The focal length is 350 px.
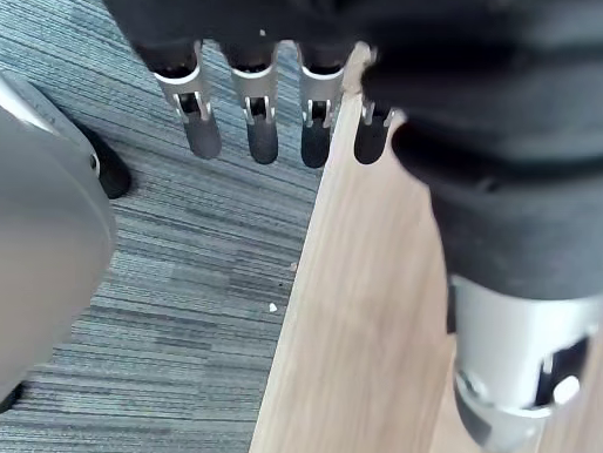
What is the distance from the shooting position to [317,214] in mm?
642

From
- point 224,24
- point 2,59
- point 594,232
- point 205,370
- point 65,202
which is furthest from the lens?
point 205,370

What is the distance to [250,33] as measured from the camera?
0.06m

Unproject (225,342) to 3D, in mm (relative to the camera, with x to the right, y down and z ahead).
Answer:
(-128, 197, 613)

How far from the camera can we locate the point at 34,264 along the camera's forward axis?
0.16 m

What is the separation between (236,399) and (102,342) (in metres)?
0.24

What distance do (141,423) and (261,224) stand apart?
1.197 feet

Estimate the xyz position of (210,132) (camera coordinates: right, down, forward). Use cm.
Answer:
(-3.9, -4.1, 15.3)

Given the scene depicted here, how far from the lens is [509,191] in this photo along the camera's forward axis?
42 millimetres

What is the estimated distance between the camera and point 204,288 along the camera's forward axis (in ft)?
1.95

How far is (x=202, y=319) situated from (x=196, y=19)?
1.914 ft

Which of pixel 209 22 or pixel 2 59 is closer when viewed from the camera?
pixel 209 22

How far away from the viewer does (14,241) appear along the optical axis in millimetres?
145

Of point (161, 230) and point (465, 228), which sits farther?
point (161, 230)

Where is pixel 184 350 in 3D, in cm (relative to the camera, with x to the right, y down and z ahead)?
(-19.0, 20.2, 58.8)

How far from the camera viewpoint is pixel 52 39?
1.615 feet

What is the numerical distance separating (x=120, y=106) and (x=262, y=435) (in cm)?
57.9

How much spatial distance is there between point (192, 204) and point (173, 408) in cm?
33.3

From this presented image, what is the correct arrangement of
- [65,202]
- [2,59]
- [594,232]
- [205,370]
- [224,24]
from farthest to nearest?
[205,370] → [2,59] → [65,202] → [224,24] → [594,232]

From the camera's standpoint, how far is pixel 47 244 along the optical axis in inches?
6.40

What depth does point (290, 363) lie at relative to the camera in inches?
23.52

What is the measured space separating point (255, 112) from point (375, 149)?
5.3 centimetres
